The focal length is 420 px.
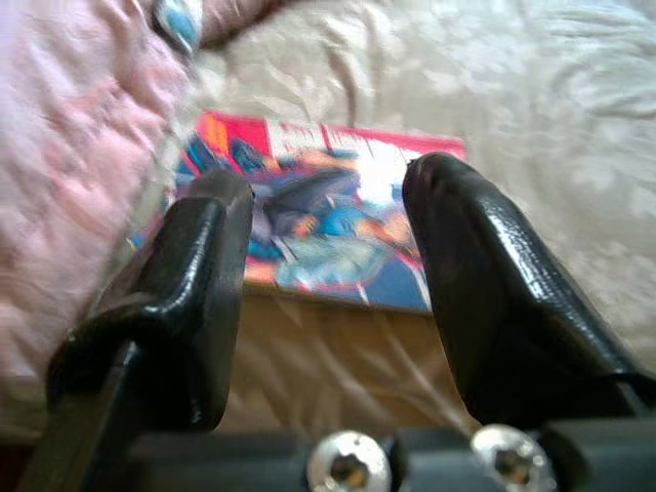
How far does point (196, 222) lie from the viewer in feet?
0.212

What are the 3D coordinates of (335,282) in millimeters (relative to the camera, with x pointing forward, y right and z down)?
(249, 7, 24)

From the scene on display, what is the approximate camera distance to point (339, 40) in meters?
0.412

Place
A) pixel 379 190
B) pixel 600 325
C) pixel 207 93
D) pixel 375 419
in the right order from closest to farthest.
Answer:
pixel 600 325 < pixel 375 419 < pixel 379 190 < pixel 207 93

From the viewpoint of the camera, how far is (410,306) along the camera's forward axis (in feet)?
0.793

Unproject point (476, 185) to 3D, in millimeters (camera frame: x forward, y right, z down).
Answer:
(72, 27, -10)

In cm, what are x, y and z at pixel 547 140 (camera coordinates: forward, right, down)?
(33.5, 18.6, -8.5)

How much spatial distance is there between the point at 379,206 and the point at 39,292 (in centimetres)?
22.1

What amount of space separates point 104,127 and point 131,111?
0.091 feet

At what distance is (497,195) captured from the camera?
0.228ft

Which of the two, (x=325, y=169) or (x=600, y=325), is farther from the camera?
(x=325, y=169)

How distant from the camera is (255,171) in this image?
0.979ft

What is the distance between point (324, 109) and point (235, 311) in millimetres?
304

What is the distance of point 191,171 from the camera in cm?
29.6

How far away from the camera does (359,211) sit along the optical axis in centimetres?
27.9

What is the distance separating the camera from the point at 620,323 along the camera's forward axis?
0.249 meters

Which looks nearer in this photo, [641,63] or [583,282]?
[583,282]

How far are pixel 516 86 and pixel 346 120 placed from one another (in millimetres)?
168

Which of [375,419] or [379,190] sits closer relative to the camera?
[375,419]

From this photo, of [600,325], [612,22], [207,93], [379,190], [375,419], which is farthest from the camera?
[612,22]

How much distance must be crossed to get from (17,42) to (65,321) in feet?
0.702

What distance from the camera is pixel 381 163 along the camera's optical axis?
0.308 meters
